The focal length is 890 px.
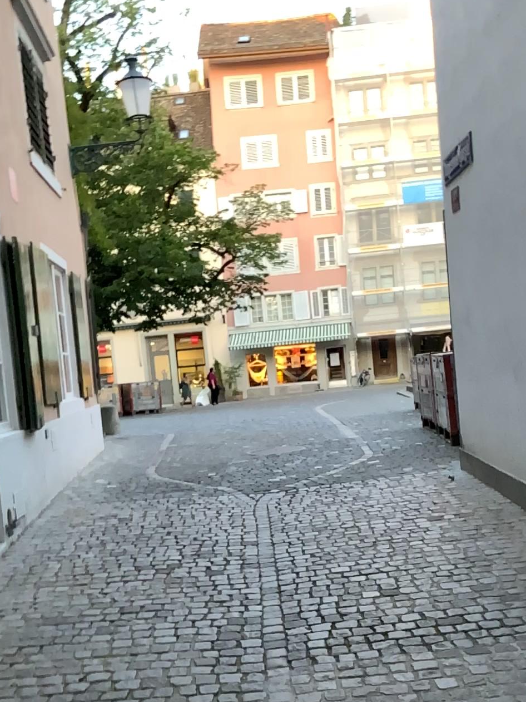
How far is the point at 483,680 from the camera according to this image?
3.15m

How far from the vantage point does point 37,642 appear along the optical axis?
12.9ft

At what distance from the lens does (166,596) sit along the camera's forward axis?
4.54 m

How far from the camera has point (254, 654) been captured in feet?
11.9

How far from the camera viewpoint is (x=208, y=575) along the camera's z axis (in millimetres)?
4902
